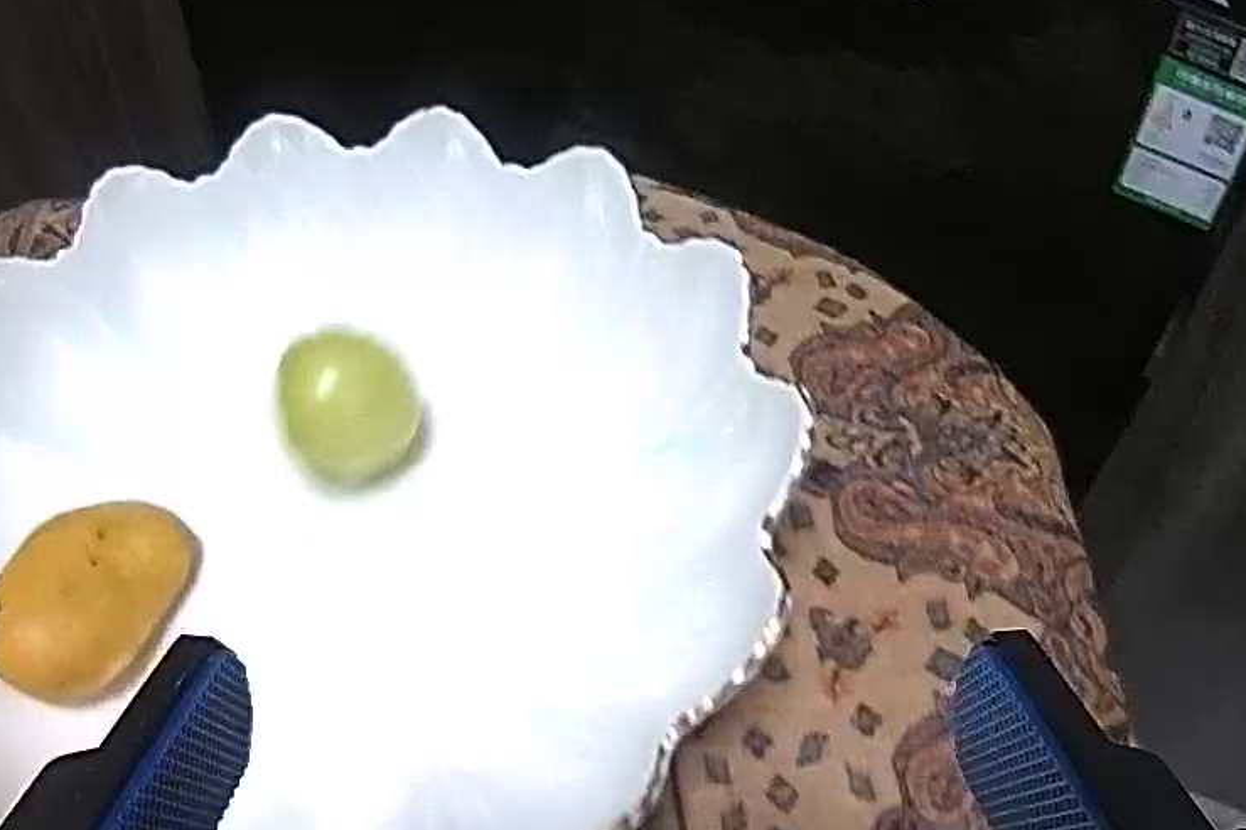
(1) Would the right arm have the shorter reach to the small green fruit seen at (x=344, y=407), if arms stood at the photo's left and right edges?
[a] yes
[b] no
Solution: b
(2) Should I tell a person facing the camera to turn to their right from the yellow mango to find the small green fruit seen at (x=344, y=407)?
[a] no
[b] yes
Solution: a
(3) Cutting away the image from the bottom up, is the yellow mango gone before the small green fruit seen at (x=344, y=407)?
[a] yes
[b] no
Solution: a
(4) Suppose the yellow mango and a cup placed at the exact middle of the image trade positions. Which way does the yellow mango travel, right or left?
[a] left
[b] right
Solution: b
